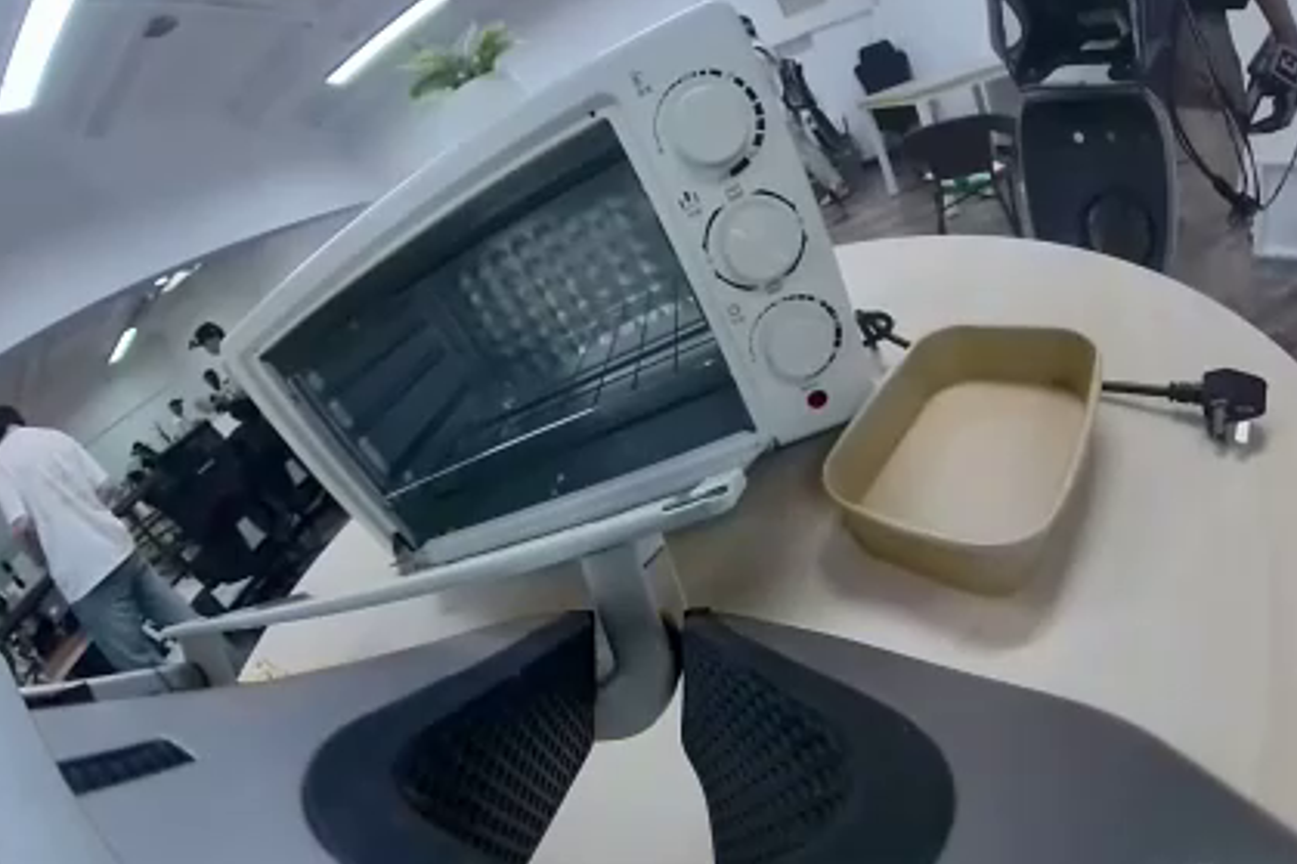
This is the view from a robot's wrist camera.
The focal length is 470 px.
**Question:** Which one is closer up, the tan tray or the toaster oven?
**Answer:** Looks like the tan tray.

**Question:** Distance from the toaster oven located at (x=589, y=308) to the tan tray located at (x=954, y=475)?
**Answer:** Straight line: 15.9 inches.

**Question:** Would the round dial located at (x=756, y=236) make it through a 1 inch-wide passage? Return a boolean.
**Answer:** False

